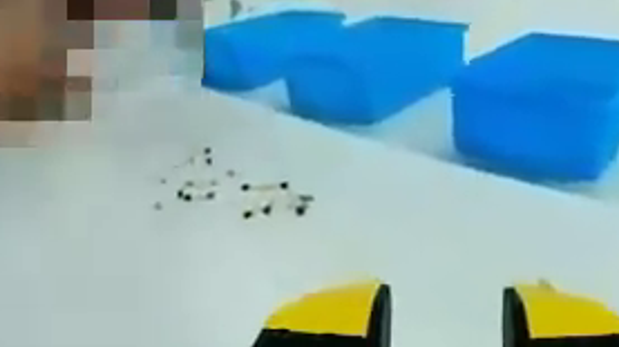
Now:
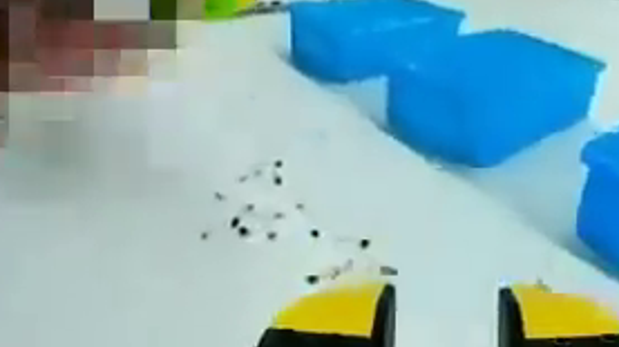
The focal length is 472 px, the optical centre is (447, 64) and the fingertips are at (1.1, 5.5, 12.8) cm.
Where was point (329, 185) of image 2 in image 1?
[251, 156]
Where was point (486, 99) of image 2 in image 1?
[371, 71]
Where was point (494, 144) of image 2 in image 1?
[384, 103]
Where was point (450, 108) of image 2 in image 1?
[342, 84]
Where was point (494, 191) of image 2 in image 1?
[389, 137]
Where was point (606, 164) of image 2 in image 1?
[465, 82]
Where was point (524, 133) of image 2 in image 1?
[409, 91]
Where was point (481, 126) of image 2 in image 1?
[371, 92]
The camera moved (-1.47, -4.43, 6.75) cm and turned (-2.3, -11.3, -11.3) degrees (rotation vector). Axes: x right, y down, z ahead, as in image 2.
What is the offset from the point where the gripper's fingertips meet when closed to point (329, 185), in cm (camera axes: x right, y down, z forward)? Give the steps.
Match in image 1: (251, 156)
Lens distortion: significant, but it mostly cancels in the depth
With the camera's turn undone = (251, 156) rotated by (2.3, 11.3, 11.3) degrees = (342, 103)
Disparity in y = 103 − 185 = -82 px
Pixels from centre = 103 − 64 = 39 px
Depth = (focal length × move down − pixels from centre × move ahead) ÷ disparity = (472 × (-4.43) − 39 × 6.75) ÷ (-82) = (-2090.96 − 263.25) ÷ (-82) = -2354.21 ÷ (-82) = 28.7 cm
Right of the camera ≈ -7.5 cm
Down from the camera ≈ 7.7 cm
From the fingertips = (right, down, depth) − fingertips = (-7.5, 7.7, 28.7) − (1.1, 5.5, 12.8) = (-8.6, 2.2, 15.9) cm
If I closed now, would that point be between the fingertips? no
